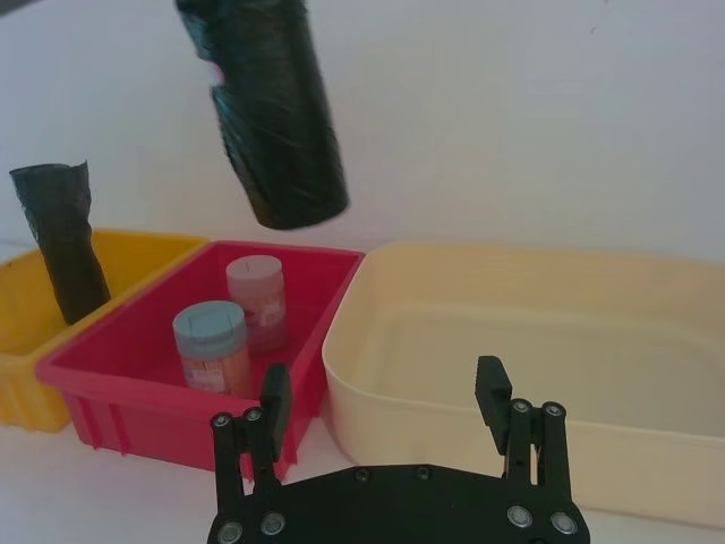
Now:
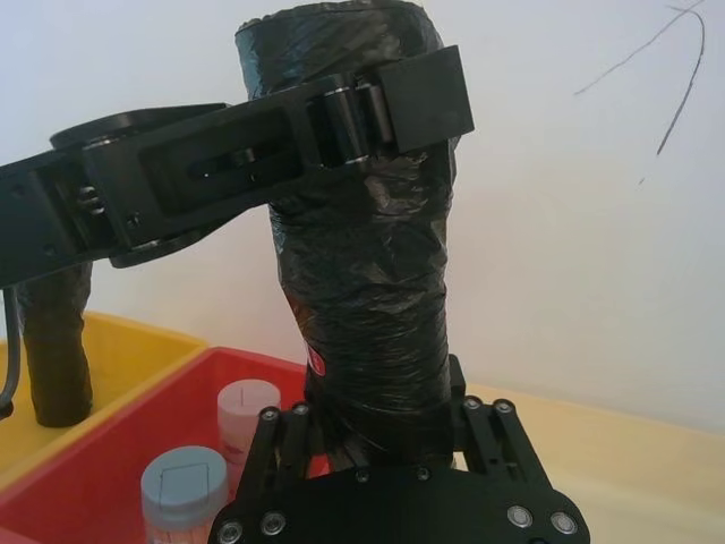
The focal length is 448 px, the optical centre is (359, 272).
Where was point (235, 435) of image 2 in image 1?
[245, 299]
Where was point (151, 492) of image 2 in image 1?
[183, 330]
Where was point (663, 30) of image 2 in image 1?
out of view
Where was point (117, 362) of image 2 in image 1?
[126, 268]
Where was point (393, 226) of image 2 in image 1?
moved
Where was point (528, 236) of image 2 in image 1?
[491, 95]
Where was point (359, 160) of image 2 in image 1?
moved
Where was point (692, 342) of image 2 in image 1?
[642, 178]
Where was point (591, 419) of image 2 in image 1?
[558, 257]
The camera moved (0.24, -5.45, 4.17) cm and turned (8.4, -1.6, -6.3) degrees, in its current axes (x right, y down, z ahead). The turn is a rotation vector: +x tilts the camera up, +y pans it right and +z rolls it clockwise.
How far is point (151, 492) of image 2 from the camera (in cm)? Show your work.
Match in image 1: (183, 330)
Lens distortion: small
Corrected for the turn = (183, 330) rotated by (-8.4, 1.6, 6.3) degrees = (184, 378)
Parallax in y = 378 − 492 = -114 px
Pixels from centre = 378 − 272 = 106 px
Depth = (focal length × move down − pixels from centre × move ahead) / parallax = (448 × (-5.45) − 106 × 4.17) / (-114) = (-2441.6 − 442.02) / (-114) = -2883.62 / (-114) = 25.3 cm
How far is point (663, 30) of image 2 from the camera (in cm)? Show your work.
Match in image 1: out of view, so can't triangulate
Estimated depth ≈ 29.2 cm
